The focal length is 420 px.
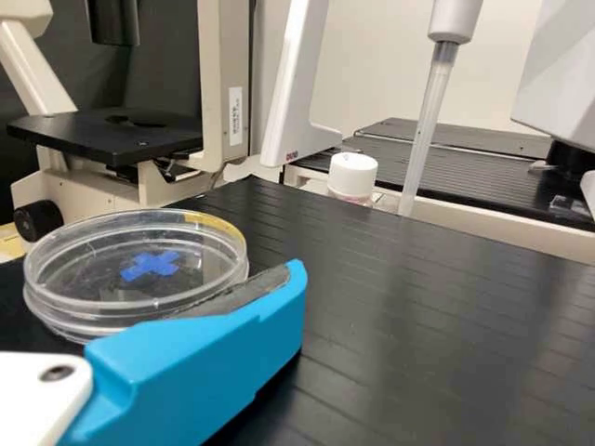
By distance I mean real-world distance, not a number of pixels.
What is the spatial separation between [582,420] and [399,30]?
114.9 centimetres

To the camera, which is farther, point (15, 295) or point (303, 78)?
point (303, 78)

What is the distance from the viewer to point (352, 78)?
123.9 cm

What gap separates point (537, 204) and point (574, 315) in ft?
0.627

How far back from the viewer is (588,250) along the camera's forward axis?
0.353 meters

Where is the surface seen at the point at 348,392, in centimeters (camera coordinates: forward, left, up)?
(16.4, -2.0, -6.6)

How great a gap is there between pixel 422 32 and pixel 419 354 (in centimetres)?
111.4

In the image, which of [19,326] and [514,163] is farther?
[514,163]

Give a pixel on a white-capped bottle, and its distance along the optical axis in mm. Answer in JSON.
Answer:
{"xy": [353, 175], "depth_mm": 355}

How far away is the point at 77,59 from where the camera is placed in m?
1.035

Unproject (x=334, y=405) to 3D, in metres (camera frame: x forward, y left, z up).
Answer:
(0.158, -0.014, -0.069)

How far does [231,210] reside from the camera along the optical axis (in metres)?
0.331

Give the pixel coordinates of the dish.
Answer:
(139, 266)

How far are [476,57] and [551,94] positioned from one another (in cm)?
66.2

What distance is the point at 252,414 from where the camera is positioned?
0.152m

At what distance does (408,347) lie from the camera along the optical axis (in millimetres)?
190

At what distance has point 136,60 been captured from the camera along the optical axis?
45.93 inches

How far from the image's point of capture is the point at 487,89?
1.075 metres

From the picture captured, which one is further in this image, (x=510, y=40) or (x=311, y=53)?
(x=510, y=40)
